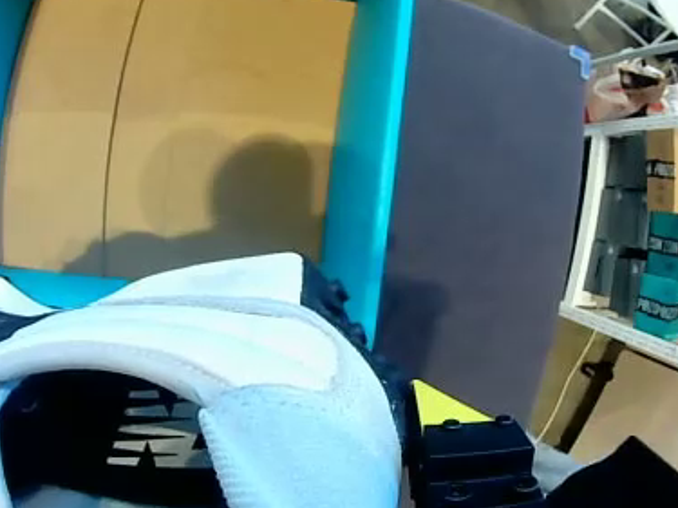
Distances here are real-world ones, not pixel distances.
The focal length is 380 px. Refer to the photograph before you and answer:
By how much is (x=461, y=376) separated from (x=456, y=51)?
36.9 centimetres

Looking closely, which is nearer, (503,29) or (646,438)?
(503,29)

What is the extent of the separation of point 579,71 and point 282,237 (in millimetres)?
432

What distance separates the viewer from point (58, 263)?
0.297m

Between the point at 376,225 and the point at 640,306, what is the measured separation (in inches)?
51.48

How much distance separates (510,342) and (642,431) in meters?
1.490

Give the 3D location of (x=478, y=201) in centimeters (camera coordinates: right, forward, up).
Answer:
(14.8, 38.4, 5.6)

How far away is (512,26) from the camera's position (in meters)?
0.360

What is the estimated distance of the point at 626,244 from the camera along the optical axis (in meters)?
1.093

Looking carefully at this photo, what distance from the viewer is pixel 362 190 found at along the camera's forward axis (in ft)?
0.799

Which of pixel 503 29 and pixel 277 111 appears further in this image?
pixel 503 29

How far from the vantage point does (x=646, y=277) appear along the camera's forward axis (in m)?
1.002

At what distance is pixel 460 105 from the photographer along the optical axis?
36.2cm

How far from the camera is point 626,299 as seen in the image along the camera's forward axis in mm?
1081

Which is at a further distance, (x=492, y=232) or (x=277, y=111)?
(x=492, y=232)

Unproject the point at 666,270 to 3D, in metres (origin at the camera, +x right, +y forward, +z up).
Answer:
(1.084, 0.925, -0.064)

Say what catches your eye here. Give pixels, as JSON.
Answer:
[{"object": "shoe", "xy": [161, 398]}]

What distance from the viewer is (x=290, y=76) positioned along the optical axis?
12.42 inches
